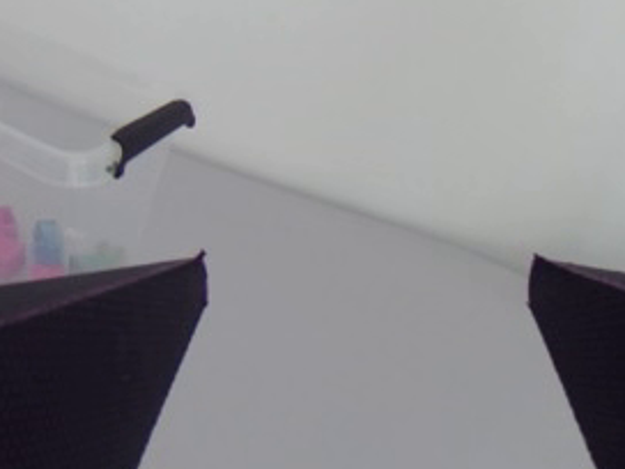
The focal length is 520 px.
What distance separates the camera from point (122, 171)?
29.6cm

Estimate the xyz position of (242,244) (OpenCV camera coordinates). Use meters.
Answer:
(-0.078, 0.013, 0.582)

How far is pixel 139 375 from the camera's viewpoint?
8.1 cm

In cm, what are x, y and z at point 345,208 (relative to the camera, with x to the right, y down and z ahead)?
(4.8, -3.8, 75.0)

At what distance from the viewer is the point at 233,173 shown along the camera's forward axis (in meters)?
0.726

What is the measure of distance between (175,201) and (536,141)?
49.1cm

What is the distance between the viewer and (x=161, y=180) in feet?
2.127

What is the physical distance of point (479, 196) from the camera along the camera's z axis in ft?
2.378

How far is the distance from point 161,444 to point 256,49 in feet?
1.683

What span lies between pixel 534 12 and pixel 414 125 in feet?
0.738

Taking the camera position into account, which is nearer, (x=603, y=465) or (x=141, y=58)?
(x=603, y=465)

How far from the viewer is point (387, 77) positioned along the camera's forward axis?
66.1 cm

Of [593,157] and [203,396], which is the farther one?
[593,157]

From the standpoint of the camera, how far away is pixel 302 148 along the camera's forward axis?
2.362 feet

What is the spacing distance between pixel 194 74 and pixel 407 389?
49.5 centimetres

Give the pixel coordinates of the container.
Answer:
(8, 120)

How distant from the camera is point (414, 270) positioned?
2.117 feet
